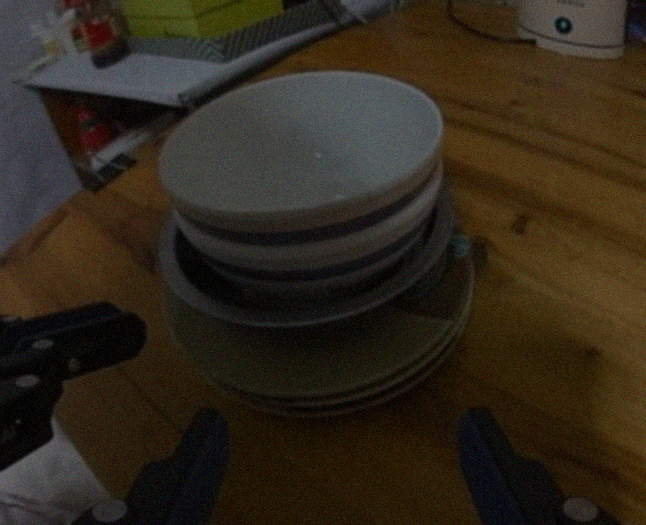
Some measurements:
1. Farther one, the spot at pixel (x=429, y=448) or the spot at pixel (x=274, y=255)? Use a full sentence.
As for the spot at pixel (x=429, y=448) and the spot at pixel (x=274, y=255), the farther away is the spot at pixel (x=429, y=448).
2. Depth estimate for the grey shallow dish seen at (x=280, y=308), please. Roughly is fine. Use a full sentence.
The distance between the lens and the grey shallow dish seen at (x=280, y=308) is 17 cm.
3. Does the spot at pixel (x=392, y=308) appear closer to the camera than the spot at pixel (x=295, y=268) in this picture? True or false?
false
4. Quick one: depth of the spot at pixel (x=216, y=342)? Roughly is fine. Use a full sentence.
The photo places the spot at pixel (x=216, y=342) at a depth of 20 cm.
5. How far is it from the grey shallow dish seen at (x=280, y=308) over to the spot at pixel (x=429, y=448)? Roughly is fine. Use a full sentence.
The grey shallow dish seen at (x=280, y=308) and the spot at pixel (x=429, y=448) are 9 cm apart.
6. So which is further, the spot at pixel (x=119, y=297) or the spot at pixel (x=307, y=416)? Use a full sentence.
Seen from the camera, of the spot at pixel (x=119, y=297) and the spot at pixel (x=307, y=416) the further one is the spot at pixel (x=119, y=297).
